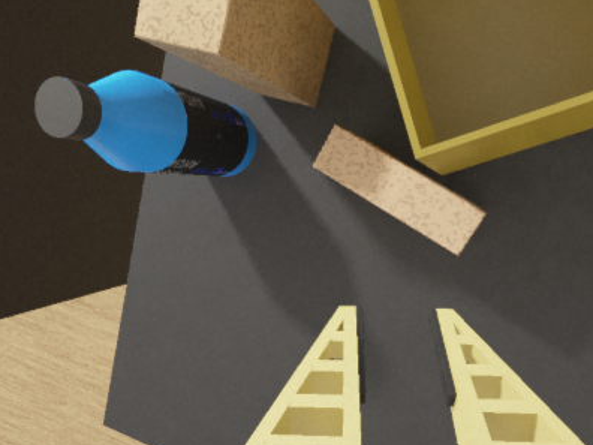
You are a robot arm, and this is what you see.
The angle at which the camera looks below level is 69 degrees.
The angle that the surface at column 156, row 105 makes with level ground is 63 degrees.
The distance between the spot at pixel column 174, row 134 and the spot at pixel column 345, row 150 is 104 millimeters.
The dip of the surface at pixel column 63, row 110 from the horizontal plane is 0 degrees.
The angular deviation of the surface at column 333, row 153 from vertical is 90 degrees.
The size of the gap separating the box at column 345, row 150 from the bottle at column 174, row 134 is 79 millimeters.
